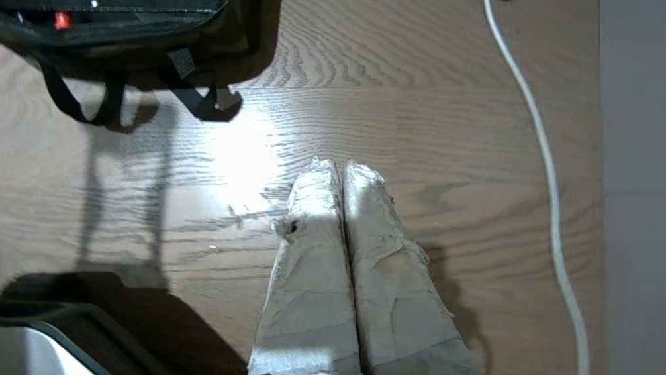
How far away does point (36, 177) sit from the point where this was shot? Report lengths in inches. 21.9 inches.
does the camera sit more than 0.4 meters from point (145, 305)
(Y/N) Y.
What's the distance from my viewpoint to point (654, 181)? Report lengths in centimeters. 52.8 centimeters.
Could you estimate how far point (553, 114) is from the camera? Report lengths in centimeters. 61.4 centimeters.
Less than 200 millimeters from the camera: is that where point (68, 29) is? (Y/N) N.
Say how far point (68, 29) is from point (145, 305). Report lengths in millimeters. 353 millimeters.
